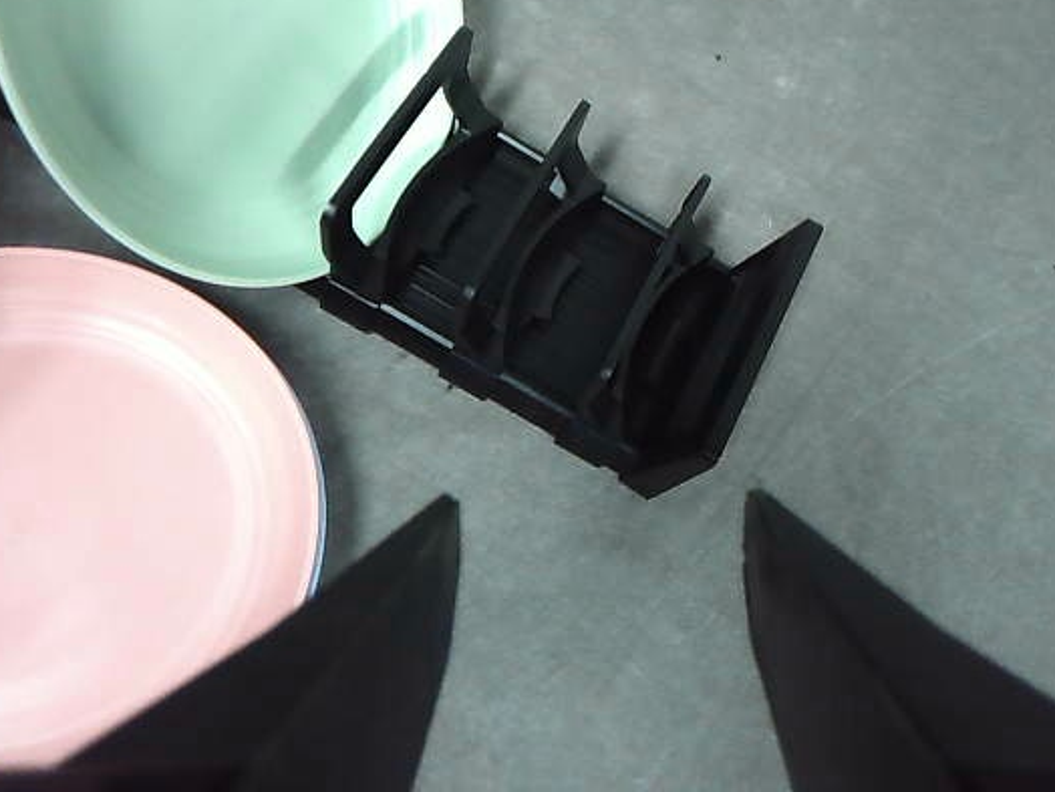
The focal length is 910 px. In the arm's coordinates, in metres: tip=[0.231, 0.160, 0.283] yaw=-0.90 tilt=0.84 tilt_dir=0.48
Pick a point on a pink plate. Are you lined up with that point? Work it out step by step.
Pink plate: pixel (133, 498)
Where the gripper would land if it went straight down: (454, 663)
Gap right in the image ≈ -0.123 m
Gap up in the image ≈ 0.052 m
Image right, in the arm's axes = (cos(yaw), sin(yaw)) = (cos(-0.90), sin(-0.90)) = (0.622, -0.783)
Image up, in the arm's axes = (-sin(yaw), cos(yaw)) = (0.783, 0.622)
Move = gap right × image right + gap up × image up = -0.123 × (0.622, -0.783) + 0.052 × (0.783, 0.622) = (-0.036, 0.129) m
New position = tip + move = (0.231, 0.160) + (-0.036, 0.129) = (0.195, 0.289) m
Length of the move = √((-0.036)² + 0.129²) = 0.134 m
Lined up (within 0.02 m)? 0.134 ≥ 0.02, so no
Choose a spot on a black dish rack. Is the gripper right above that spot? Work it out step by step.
Black dish rack: pixel (580, 313)
Where the gripper would land if it went straight down: (454, 663)
Gap right in the image ≈ 0.044 m
Gap up in the image ≈ 0.149 m
Image right, in the arm's axes = (cos(yaw), sin(yaw)) = (cos(-0.90), sin(-0.90)) = (0.622, -0.783)
Image up, in the arm's axes = (-sin(yaw), cos(yaw)) = (0.783, 0.622)
Move = gap right × image right + gap up × image up = 0.044 × (0.622, -0.783) + 0.149 × (0.783, 0.622) = (0.144, 0.058) m
New position = tip + move = (0.231, 0.160) + (0.144, 0.058) = (0.375, 0.218) m
Length of the move = √(0.144² + 0.058²) = 0.155 m
Lined up (within 0.02 m)? 0.155 ≥ 0.02, so no
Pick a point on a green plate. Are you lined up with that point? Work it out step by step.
Green plate: pixel (214, 1)
Where the gripper would land if it went straight down: (454, 663)
Gap right in the image ≈ -0.113 m
Gap up in the image ≈ 0.219 m
Image right, in the arm's axes = (cos(yaw), sin(yaw)) = (cos(-0.90), sin(-0.90)) = (0.622, -0.783)
Image up, in the arm's axes = (-sin(yaw), cos(yaw)) = (0.783, 0.622)
Move = gap right × image right + gap up × image up = -0.113 × (0.622, -0.783) + 0.219 × (0.783, 0.622) = (0.101, 0.225) m
New position = tip + move = (0.231, 0.160) + (0.101, 0.225) = (0.332, 0.385) m
Length of the move = √(0.101² + 0.225²) = 0.247 m
Lined up (within 0.02 m)? 0.247 ≥ 0.02, so no
